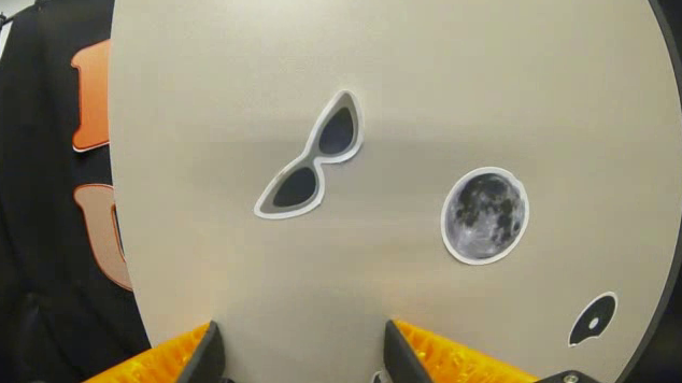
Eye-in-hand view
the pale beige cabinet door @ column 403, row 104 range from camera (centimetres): 13
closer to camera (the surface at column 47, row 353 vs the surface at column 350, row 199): surface at column 350, row 199
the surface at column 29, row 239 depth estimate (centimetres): 64
